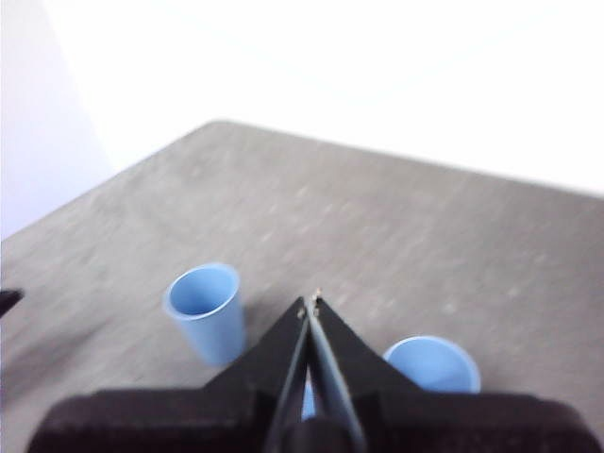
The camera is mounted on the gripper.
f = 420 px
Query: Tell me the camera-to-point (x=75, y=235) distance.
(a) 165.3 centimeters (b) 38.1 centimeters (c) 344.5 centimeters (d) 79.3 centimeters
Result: d
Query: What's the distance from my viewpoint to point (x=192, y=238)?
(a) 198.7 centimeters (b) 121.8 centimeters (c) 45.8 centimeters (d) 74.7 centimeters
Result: d
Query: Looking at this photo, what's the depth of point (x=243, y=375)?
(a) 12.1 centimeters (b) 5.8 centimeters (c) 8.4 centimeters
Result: c
